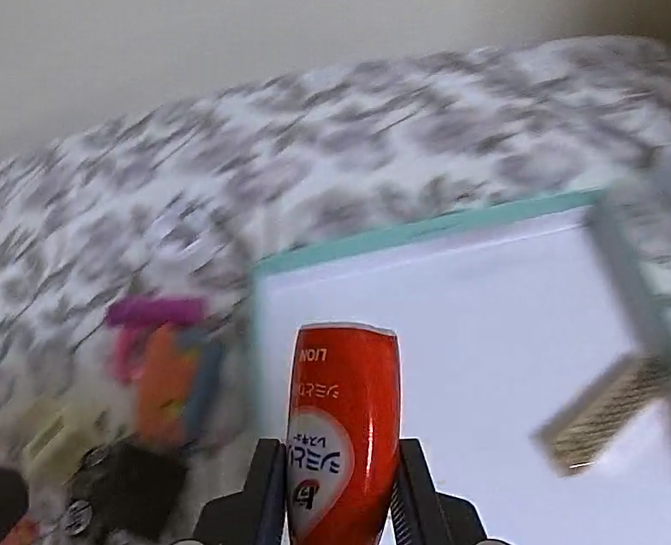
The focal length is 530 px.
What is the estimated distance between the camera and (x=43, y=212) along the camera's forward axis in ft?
1.593

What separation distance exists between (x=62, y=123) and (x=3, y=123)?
0.091 meters

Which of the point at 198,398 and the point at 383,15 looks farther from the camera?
the point at 383,15

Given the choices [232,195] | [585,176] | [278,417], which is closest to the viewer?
[278,417]

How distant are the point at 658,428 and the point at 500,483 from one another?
0.308ft

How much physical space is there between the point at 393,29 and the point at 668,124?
0.276 m

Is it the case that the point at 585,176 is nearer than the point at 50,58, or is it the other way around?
the point at 585,176

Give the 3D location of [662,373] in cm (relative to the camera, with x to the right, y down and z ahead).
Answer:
(17.5, 5.0, 24.0)

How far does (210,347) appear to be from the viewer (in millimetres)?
315

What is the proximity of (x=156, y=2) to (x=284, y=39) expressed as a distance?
139 mm

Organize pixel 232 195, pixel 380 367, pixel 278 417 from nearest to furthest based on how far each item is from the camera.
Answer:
pixel 380 367, pixel 278 417, pixel 232 195

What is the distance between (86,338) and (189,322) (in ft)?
0.354

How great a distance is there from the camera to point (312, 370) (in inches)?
4.30

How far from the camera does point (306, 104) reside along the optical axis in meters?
0.475

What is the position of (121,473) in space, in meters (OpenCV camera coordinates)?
(-0.115, 0.106, 0.251)

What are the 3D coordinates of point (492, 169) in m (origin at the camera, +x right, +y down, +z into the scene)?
(0.116, -0.078, 0.376)

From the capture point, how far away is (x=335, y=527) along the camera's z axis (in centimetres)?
10.2

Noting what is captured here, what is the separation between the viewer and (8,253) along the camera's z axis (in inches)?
18.11

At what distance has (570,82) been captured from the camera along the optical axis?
42.4 centimetres

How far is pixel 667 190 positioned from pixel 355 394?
332 millimetres

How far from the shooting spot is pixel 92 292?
395mm

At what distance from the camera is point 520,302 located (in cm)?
30.2

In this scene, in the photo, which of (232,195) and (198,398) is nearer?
(198,398)
